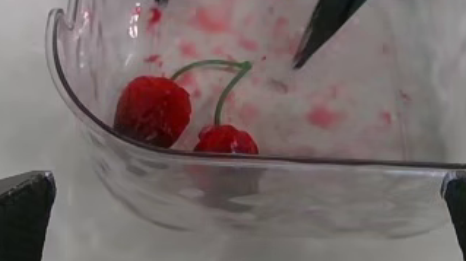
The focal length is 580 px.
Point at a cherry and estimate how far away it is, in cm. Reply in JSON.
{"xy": [155, 110], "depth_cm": 22.6}
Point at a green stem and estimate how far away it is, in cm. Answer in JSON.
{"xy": [246, 66], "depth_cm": 24.0}
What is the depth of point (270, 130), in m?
0.226
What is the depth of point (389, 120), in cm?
23.0
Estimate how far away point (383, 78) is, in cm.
24.0
